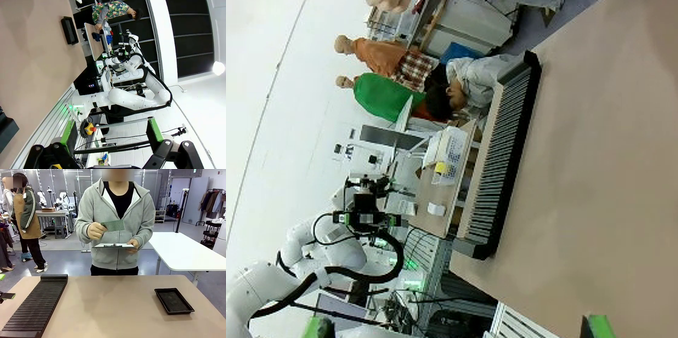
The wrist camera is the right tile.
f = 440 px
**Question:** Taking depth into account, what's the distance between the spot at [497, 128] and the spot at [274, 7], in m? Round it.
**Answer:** 5.40 m

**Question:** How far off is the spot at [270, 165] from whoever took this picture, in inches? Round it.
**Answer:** 207 in

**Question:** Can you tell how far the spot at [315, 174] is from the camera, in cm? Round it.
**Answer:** 543 cm

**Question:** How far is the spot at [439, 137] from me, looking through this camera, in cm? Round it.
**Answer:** 263 cm

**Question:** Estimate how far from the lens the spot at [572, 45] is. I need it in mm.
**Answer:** 836 mm

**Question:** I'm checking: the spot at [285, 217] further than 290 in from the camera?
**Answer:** no

